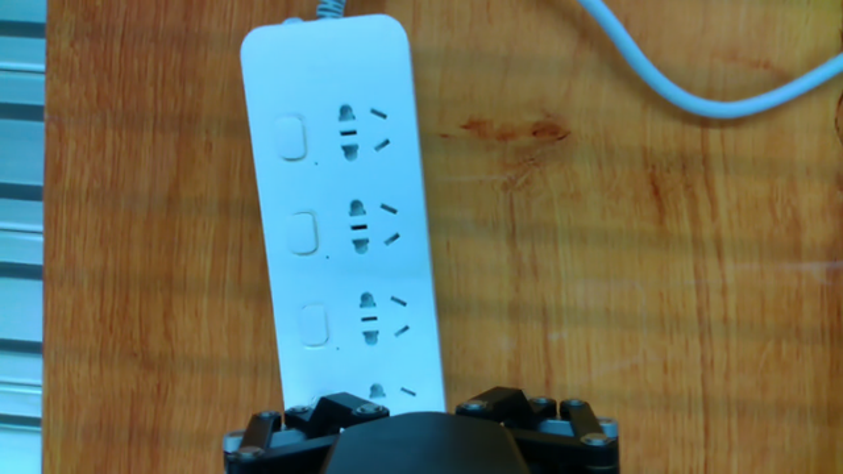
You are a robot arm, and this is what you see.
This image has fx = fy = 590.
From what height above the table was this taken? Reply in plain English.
The camera is at 0.295 m.
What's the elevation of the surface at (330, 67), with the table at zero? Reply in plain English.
It's 0.028 m up.
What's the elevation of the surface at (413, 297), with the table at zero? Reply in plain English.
It's 0.028 m up.
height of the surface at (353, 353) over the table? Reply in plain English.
It's 0.030 m up.
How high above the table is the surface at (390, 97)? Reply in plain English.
Its height is 0.028 m.
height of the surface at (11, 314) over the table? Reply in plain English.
Its height is 0.000 m.
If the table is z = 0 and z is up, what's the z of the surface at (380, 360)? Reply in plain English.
Its height is 0.029 m.
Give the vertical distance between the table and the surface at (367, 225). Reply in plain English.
Its height is 0.028 m.
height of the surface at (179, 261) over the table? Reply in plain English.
Its height is 0.000 m.
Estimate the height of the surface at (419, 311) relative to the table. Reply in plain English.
It's 0.028 m up.
